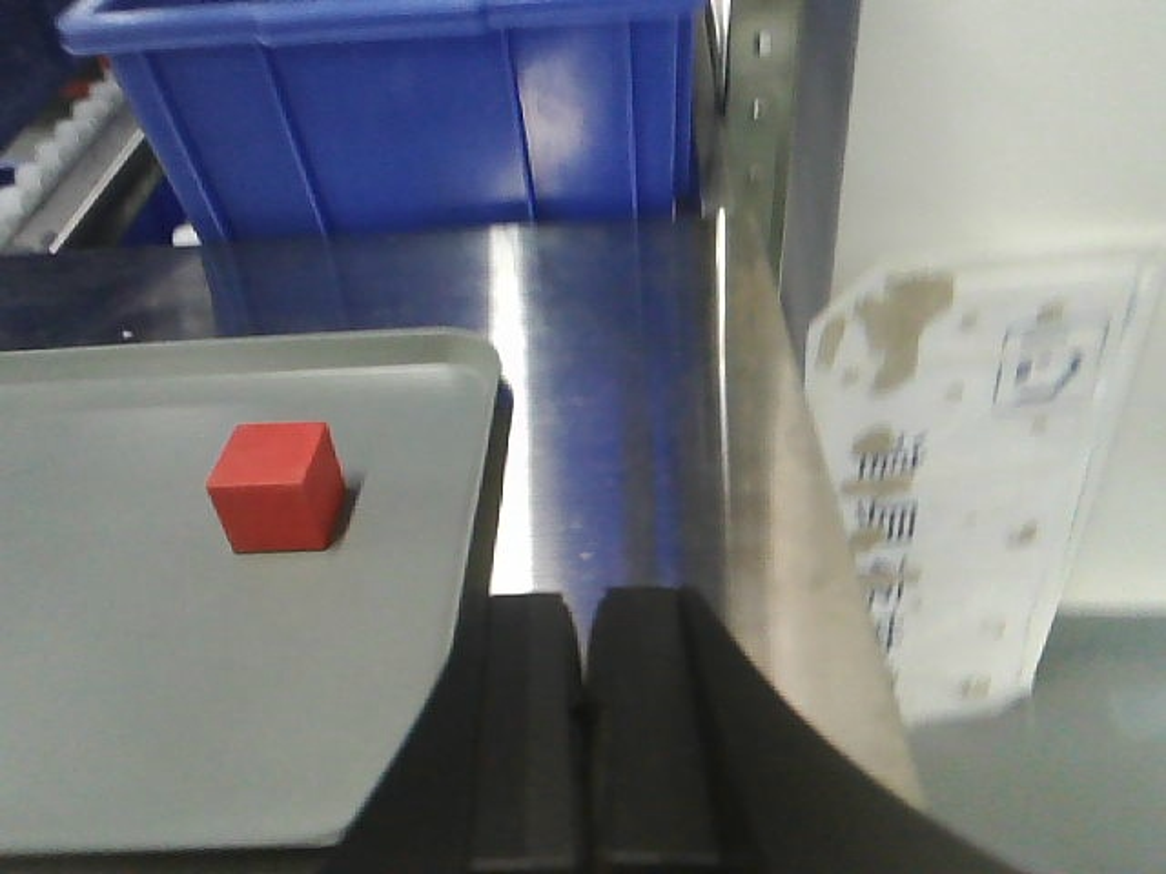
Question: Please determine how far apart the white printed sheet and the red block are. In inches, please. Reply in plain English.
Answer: About 31.4 inches.

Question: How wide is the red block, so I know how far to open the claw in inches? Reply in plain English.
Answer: Best guess: 2.0 inches.

